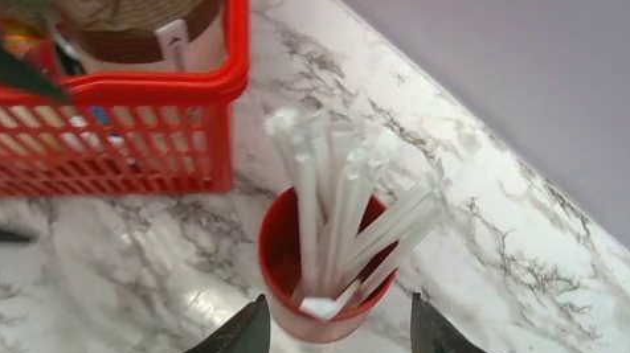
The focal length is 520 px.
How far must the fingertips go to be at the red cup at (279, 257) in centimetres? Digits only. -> 30
